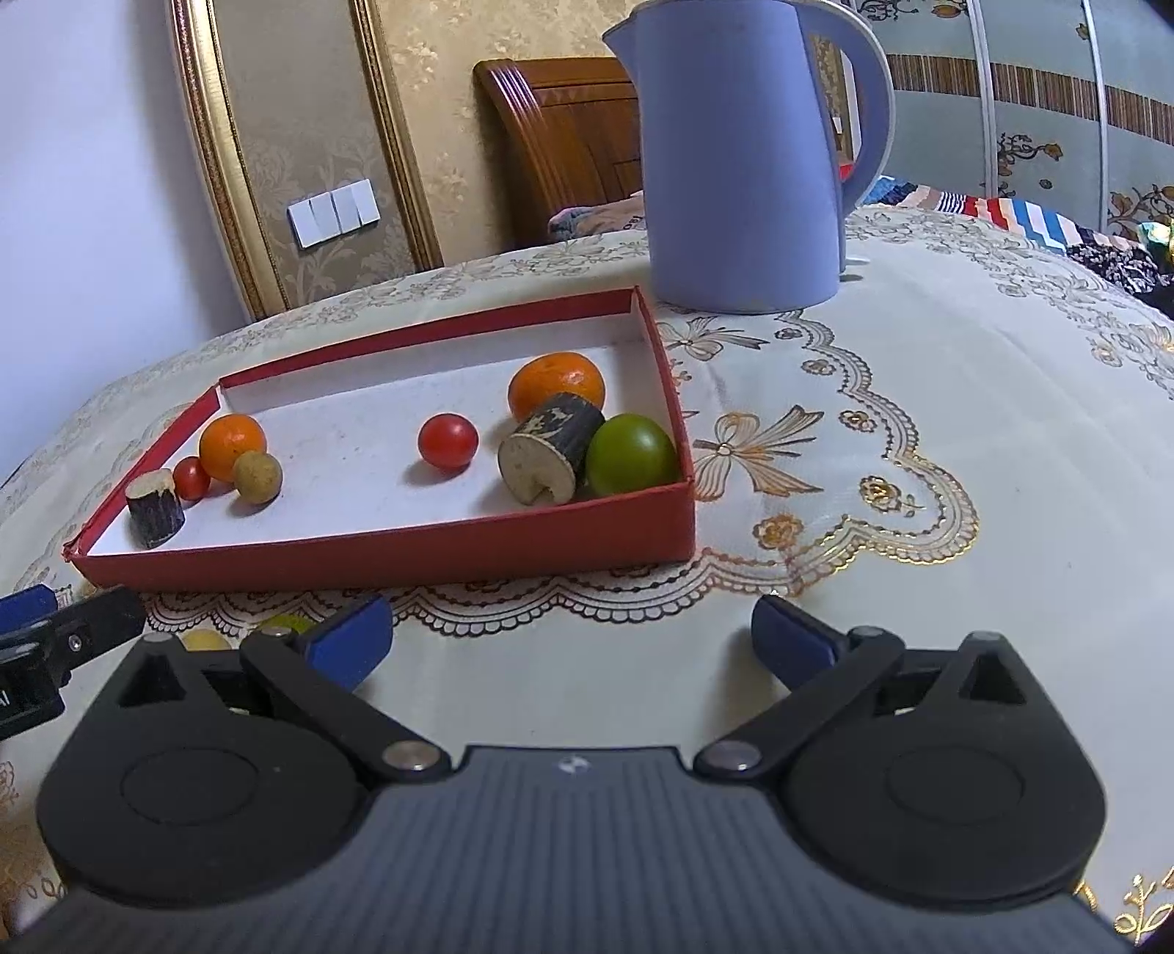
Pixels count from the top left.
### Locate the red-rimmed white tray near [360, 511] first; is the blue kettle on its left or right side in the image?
right

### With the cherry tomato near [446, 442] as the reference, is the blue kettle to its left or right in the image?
right

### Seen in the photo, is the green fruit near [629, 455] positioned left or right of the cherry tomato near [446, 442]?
right

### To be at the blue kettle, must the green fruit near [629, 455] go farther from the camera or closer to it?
farther

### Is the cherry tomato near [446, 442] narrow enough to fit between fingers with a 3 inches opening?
Yes

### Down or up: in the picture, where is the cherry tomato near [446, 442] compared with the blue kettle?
down

